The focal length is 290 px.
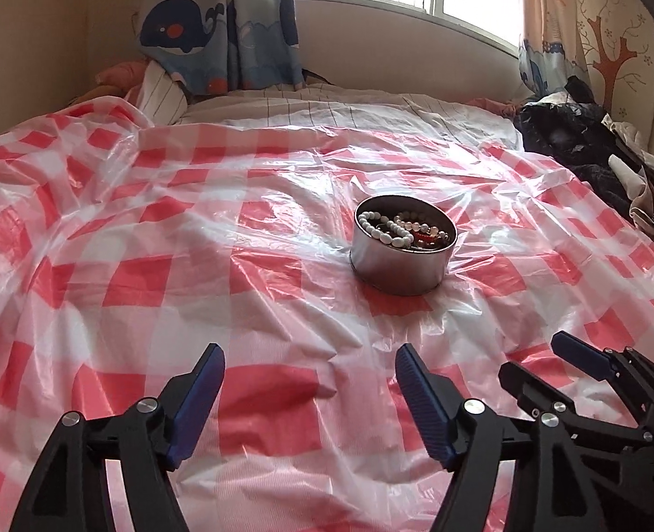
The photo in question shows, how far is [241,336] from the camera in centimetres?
17.2

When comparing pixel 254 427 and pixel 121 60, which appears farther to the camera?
pixel 121 60

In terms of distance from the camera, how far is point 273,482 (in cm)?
11.2

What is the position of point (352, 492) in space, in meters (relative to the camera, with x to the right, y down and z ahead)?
(0.015, 0.115, 0.113)

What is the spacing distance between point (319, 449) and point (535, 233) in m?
0.369

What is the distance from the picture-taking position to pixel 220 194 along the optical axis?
0.325m

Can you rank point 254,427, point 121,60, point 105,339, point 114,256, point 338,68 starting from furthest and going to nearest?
point 338,68
point 121,60
point 114,256
point 105,339
point 254,427

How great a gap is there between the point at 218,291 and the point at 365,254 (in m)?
0.123

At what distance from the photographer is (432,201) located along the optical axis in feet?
1.196

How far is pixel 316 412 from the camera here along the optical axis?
0.482 ft

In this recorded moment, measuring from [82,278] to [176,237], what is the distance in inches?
4.05

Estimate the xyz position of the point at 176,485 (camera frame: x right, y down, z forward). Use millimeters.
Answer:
(-77, 116, 103)

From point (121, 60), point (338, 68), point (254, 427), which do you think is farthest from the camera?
point (338, 68)

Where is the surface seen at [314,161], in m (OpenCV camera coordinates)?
(-0.018, -0.165, 0.436)

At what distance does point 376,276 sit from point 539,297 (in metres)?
0.173

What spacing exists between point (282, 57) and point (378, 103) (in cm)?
35.0

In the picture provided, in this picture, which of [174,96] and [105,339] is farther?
[174,96]

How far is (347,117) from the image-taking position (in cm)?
66.5

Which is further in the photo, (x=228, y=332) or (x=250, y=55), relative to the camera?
(x=250, y=55)

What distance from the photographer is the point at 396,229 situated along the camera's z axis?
25.9 centimetres

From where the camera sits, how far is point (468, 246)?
29.0cm

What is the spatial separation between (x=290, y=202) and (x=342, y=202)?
0.063 meters

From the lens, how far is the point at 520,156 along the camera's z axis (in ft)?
1.770
